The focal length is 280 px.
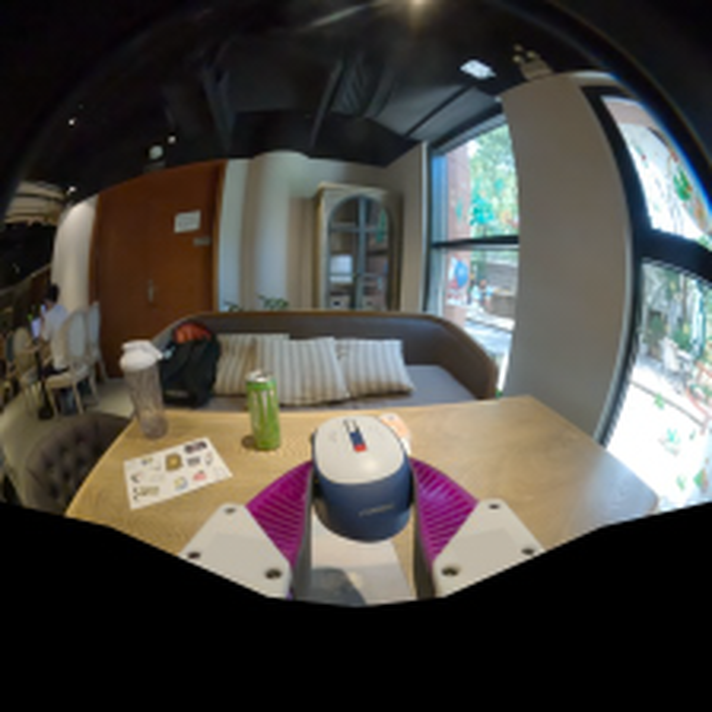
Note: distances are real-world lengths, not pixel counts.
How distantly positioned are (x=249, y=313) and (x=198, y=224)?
1.871 metres

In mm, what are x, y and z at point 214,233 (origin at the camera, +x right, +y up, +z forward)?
(-1528, 1310, 2506)

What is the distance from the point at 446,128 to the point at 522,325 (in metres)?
1.950

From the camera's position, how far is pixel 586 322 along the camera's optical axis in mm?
873

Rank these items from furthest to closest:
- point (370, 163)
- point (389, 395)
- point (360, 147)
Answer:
point (370, 163), point (360, 147), point (389, 395)

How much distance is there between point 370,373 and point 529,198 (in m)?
1.286

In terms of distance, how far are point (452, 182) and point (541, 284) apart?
1.538 meters

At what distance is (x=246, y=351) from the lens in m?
1.403

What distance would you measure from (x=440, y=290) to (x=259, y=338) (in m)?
1.671

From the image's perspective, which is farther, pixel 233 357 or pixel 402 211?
pixel 402 211

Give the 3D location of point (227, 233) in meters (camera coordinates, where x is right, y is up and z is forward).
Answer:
(-1.384, 1.303, 2.546)

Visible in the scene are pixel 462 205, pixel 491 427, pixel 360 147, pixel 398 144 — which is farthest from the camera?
pixel 360 147

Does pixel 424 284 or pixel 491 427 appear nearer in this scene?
pixel 491 427

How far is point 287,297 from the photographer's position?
2.888 m

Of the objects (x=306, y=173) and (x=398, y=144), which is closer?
(x=398, y=144)

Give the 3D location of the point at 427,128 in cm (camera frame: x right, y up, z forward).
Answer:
(64.0, 204.1, 180.1)

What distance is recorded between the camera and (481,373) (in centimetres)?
127.1

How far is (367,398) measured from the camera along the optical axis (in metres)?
1.234

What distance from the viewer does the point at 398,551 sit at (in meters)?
0.302

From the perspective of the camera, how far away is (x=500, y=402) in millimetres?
748

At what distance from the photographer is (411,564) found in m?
0.278

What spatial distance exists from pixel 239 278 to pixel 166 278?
2.958ft

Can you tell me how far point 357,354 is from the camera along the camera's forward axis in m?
1.434
